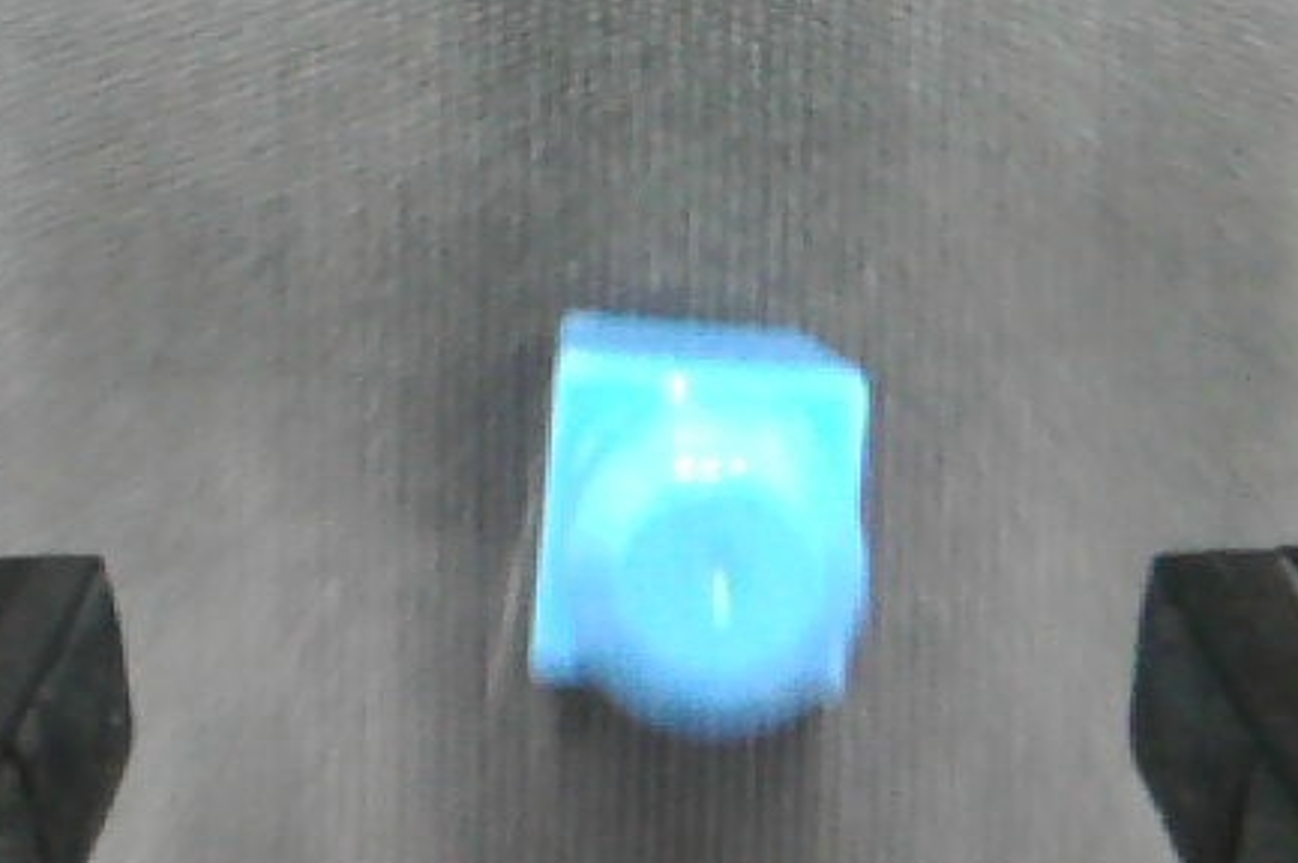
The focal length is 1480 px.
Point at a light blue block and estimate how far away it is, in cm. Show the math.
Location: (702, 525)
Endpoints: (542, 515), (865, 543)
Size in the image = √((865 − 542)² + (543 − 515)²) = 324 px
Physical size ≈ 3.1 cm
Distance = focal length × physical size / size in the image = 1480 × 3.1 / 324 = 14.2 cm
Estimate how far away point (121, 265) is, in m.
0.179
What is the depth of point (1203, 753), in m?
0.096
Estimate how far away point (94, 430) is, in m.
0.179
